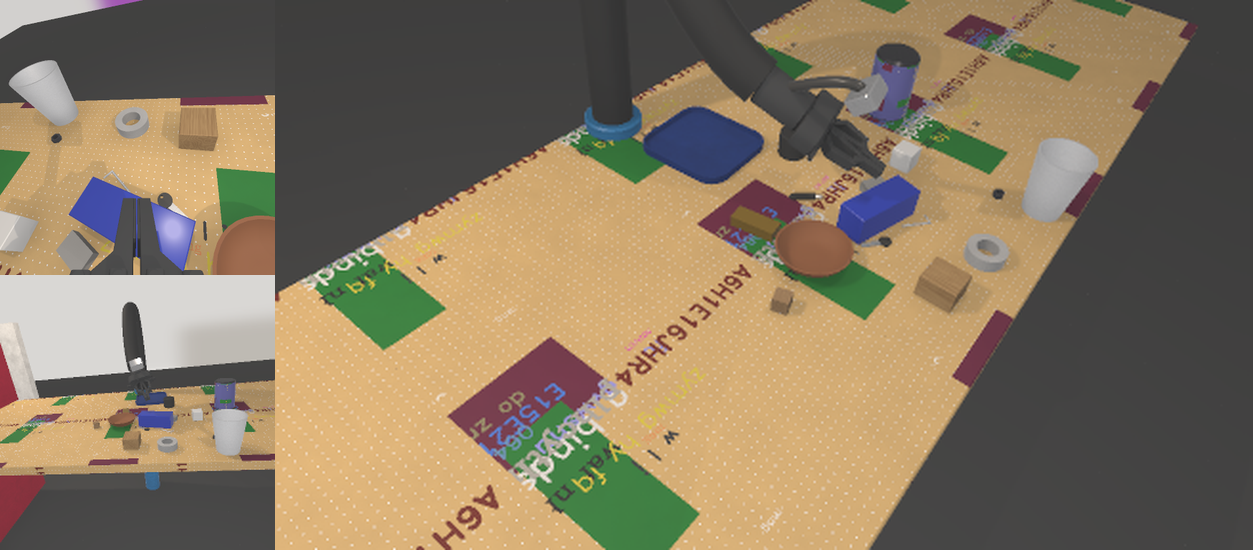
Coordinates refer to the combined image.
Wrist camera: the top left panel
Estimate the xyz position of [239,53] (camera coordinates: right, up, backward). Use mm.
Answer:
(958, 791, -1488)

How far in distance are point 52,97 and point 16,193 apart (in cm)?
16.2

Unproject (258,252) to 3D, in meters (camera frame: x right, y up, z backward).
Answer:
(0.111, -0.106, -0.146)

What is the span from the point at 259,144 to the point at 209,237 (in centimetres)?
14.1

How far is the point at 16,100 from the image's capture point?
1.768 metres

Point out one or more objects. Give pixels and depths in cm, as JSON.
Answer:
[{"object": "hex key", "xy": [120, 180], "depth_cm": 21.8}, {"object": "nut", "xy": [56, 138], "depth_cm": 28.9}, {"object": "cube", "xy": [9, 232], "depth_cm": 17.2}, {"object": "block", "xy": [106, 213], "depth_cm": 15.3}]

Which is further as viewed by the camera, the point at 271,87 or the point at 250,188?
the point at 271,87

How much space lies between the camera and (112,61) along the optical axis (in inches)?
74.79

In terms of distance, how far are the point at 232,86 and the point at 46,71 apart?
1.321 meters

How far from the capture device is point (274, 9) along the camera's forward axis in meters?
1.931

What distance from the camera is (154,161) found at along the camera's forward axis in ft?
0.753

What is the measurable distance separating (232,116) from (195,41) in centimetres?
194.5

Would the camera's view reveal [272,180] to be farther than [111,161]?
No

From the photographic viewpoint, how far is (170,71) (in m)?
1.527

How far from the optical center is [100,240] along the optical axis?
0.180 m

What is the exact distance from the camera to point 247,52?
57.87 inches

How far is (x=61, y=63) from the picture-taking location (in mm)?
2184
